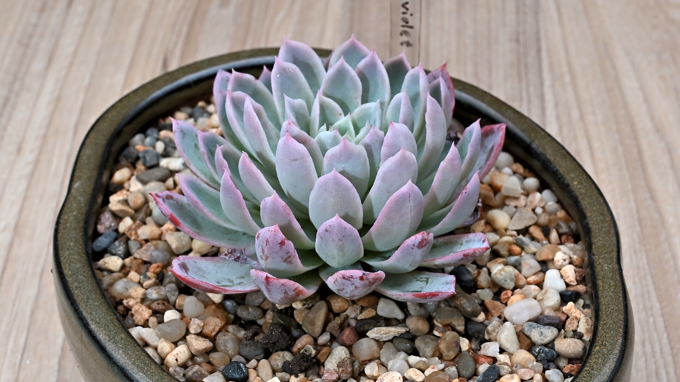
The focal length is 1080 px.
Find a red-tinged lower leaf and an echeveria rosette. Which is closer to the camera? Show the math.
Red-tinged lower leaf: pixel (199, 222), depth ≈ 40.5 cm
Echeveria rosette: pixel (330, 178), depth ≈ 36.3 cm
Depths: 36.3 < 40.5
Answer: echeveria rosette
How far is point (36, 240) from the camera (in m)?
0.521
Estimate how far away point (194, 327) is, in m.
0.409
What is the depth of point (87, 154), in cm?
44.5
